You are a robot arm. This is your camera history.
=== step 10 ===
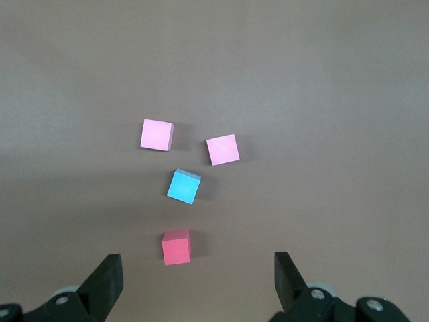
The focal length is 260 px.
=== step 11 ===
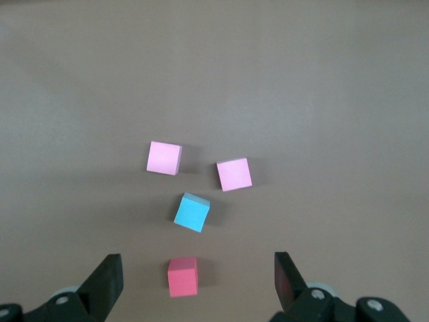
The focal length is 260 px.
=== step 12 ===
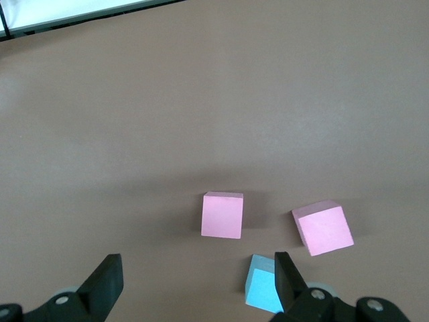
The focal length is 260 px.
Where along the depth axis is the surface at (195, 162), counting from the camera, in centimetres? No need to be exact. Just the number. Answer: 45
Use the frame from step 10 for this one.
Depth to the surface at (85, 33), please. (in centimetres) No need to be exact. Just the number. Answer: 60
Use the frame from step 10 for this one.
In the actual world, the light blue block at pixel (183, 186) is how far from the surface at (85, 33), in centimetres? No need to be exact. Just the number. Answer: 42
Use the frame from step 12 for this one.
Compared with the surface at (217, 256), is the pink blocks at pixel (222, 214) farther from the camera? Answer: no
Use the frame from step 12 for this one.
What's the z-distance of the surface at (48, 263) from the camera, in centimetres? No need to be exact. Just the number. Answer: 50
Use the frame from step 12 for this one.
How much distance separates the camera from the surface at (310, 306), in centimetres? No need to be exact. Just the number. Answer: 10
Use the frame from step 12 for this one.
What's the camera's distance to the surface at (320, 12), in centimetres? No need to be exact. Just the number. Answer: 42
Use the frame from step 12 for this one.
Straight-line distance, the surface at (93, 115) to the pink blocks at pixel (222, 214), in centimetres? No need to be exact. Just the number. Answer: 30
